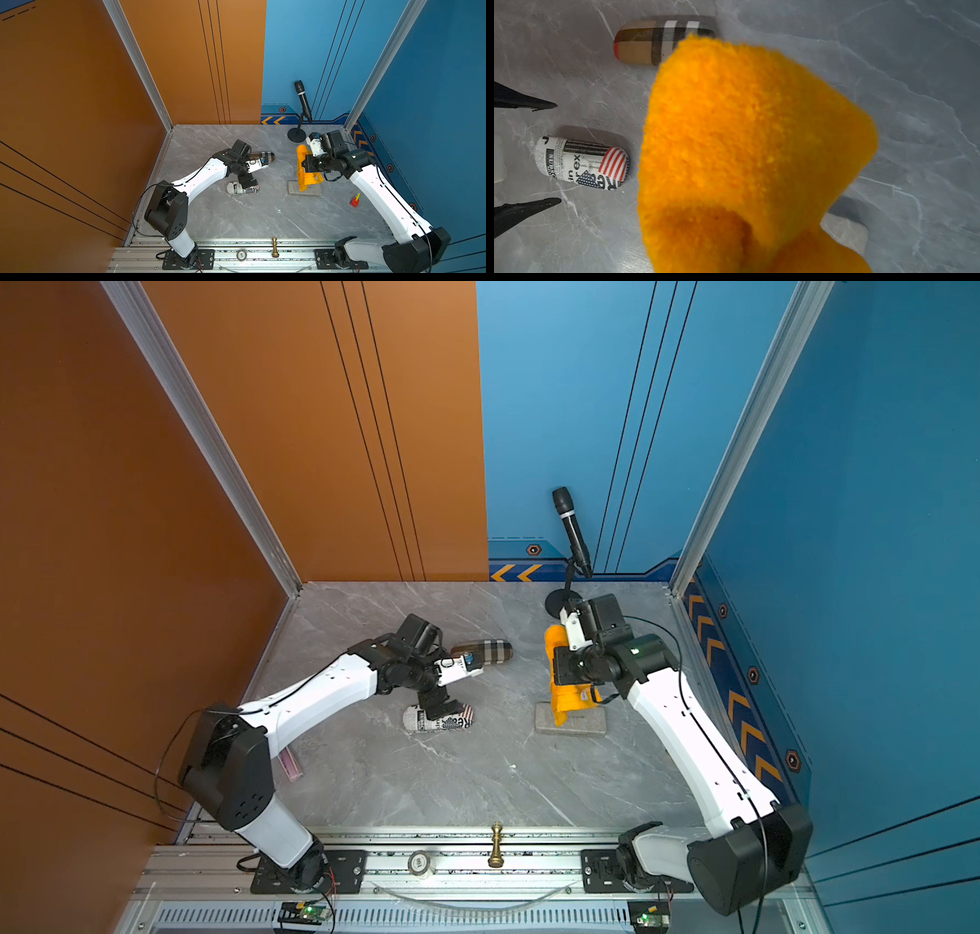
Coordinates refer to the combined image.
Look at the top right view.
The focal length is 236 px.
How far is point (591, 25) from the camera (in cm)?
41.8
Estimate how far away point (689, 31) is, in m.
0.325
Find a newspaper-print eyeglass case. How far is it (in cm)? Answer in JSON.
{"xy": [582, 163], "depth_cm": 34.3}
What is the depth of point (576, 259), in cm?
36.7
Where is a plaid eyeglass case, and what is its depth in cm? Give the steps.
Position in the image: (656, 41)
Edges: (614, 48), (716, 31)
Size in the image = √((716 − 614)² + (48 − 31)²) = 103 px
True size ≈ 15.9 cm
Depth = focal length × true size ÷ size in the image = 236 × 15.9 ÷ 103 = 36.4 cm
